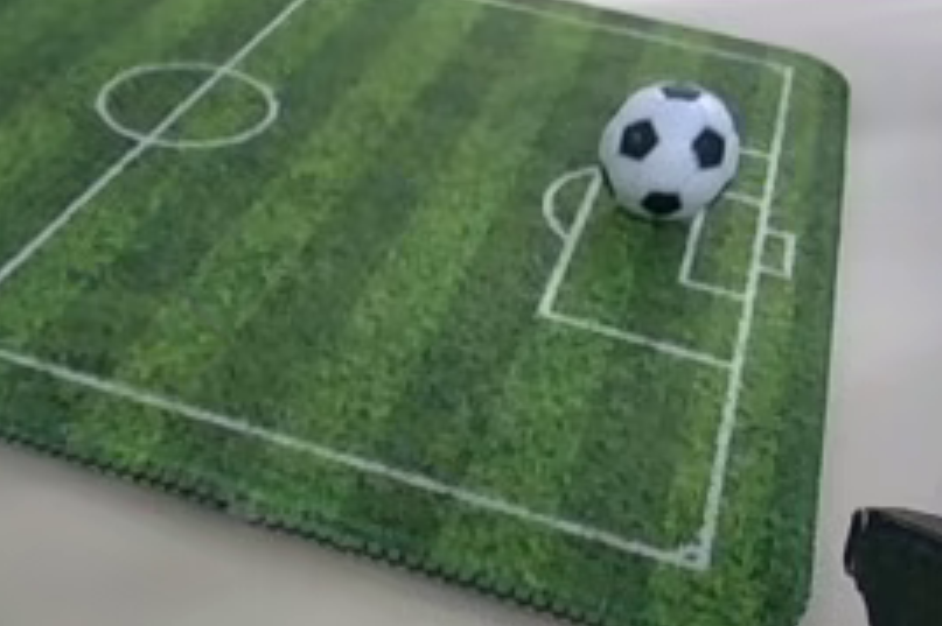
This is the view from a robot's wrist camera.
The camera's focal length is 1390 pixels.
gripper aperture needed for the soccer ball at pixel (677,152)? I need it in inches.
0.9 inches.
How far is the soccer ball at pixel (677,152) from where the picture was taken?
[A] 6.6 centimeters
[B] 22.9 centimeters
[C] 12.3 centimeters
[B]
